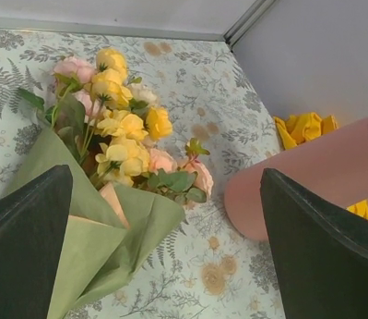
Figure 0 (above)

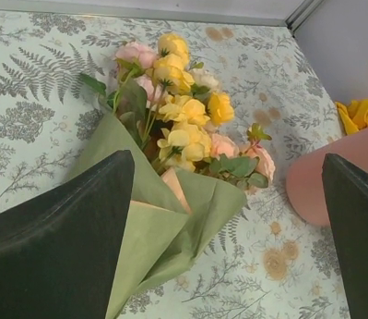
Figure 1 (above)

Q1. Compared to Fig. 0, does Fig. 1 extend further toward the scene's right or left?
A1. left

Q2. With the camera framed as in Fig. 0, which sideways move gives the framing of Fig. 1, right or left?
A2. left

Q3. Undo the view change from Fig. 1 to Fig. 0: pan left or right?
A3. left

